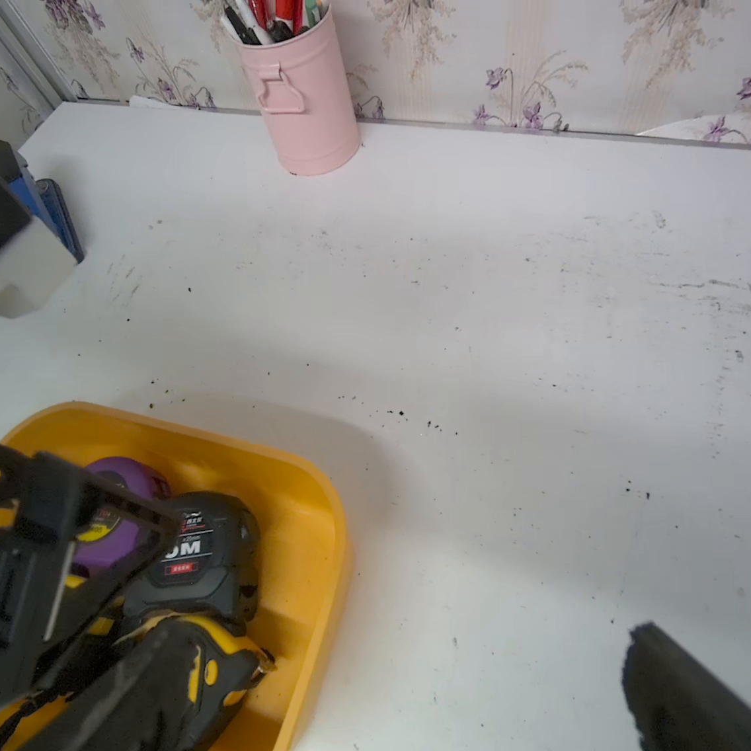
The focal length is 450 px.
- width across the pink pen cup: 3.4 inches
